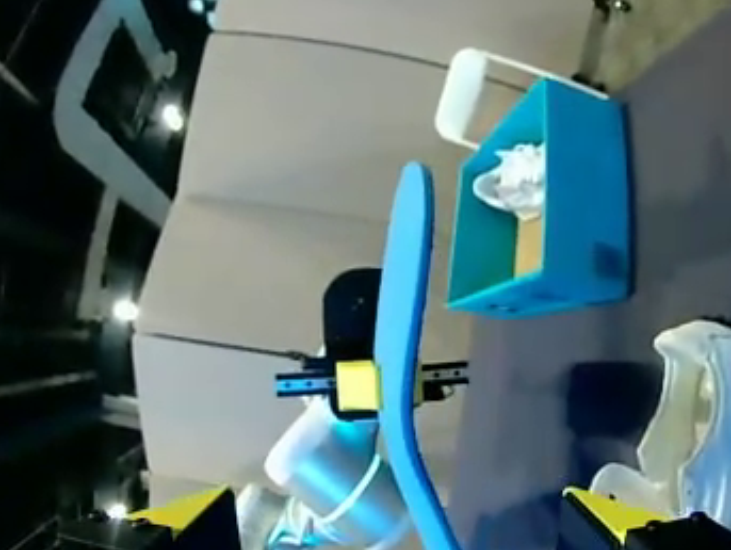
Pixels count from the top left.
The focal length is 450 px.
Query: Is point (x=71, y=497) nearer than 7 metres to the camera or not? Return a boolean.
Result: true
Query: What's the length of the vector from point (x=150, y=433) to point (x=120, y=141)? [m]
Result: 4.44 metres
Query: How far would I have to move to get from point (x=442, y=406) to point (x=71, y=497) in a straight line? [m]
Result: My estimate is 5.70 metres.
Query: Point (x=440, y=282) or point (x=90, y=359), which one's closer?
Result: Point (x=440, y=282), it seems.
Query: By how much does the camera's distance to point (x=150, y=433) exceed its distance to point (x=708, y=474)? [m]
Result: Close to 1.59 metres.
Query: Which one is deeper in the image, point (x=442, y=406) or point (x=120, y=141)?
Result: Farther: point (x=120, y=141)
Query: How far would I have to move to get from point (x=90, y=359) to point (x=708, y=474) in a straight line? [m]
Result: It's about 6.33 metres.
